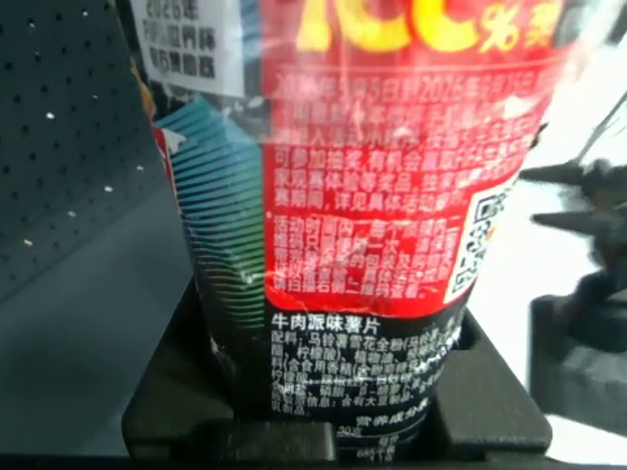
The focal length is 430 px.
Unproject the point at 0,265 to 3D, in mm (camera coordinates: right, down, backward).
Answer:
(-254, 25, -330)

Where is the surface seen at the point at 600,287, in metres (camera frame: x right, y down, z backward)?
(0.299, 0.056, -0.479)

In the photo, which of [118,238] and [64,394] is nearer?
[64,394]

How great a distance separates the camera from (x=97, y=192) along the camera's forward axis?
40.7 centimetres

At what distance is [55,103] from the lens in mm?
327

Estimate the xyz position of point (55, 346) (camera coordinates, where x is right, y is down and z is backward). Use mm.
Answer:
(-207, 90, -330)

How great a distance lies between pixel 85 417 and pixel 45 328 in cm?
9.2

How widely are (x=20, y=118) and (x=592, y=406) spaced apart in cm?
59.2

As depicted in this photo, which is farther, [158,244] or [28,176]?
[158,244]

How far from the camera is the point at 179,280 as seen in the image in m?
0.426

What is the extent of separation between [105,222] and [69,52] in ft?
0.580

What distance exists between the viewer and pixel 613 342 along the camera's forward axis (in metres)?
0.505

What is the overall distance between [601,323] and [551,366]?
6.9cm

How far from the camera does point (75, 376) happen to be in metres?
0.315

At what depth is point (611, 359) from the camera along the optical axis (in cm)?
52.2

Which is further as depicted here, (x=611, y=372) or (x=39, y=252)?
(x=611, y=372)

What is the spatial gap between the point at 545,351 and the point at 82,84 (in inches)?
21.94

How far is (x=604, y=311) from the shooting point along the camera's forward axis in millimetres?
486

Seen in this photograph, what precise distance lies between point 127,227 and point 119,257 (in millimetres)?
46

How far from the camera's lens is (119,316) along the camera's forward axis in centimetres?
37.0

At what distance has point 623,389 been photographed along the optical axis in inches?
19.32
